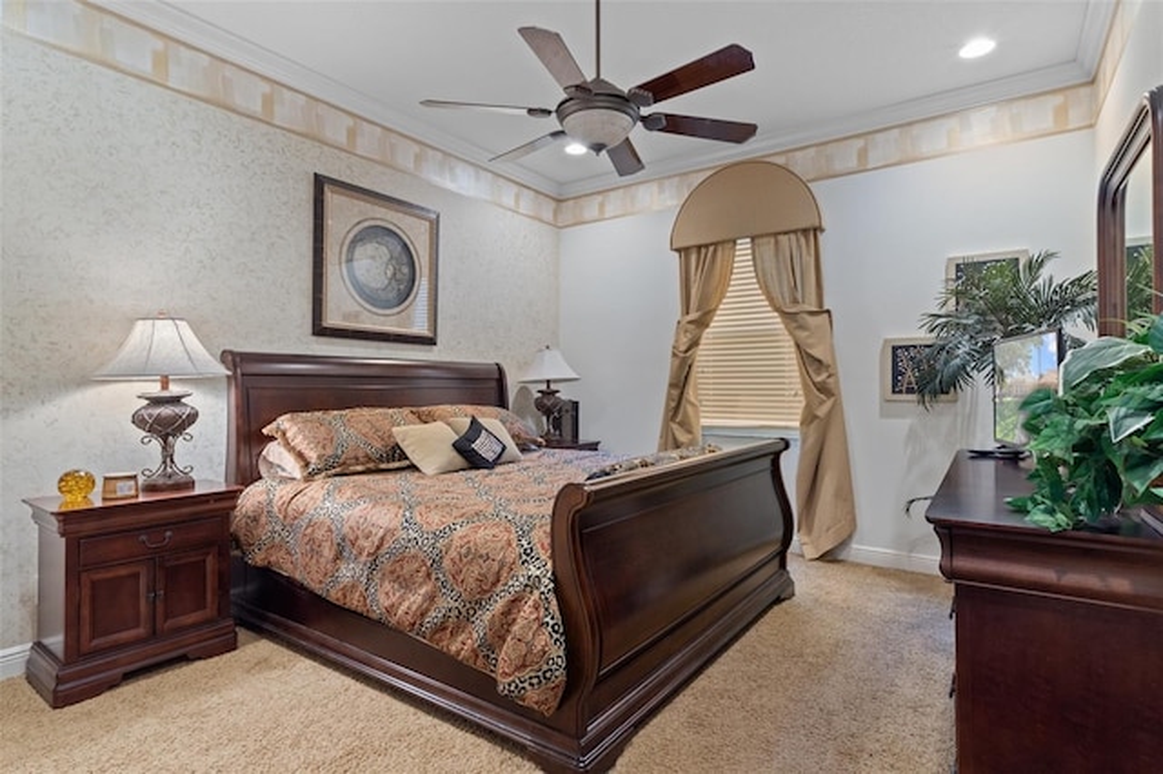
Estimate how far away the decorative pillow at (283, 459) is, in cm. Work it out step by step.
Opposite edges: (258, 464), (301, 464)
Real size ≈ 22.5 cm
Size in the image = 301 − 258 = 43 px
Focal length ≈ 610 px
Distance = focal length × real size ÷ size in the image = 610 × 22.5 ÷ 43 = 319.2 cm
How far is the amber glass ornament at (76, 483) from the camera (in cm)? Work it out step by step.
Opposite edges: (57, 485), (95, 485)
Real size ≈ 15.4 cm
Size in the image = 95 − 57 = 38 px
Distance = focal length × real size ÷ size in the image = 610 × 15.4 ÷ 38 = 247.2 cm
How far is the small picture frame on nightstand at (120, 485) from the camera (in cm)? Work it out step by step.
Opposite edges: (101, 487), (139, 487)
Real size ≈ 15.6 cm
Size in the image = 139 − 101 = 38 px
Distance = focal length × real size ÷ size in the image = 610 × 15.6 ÷ 38 = 250.4 cm
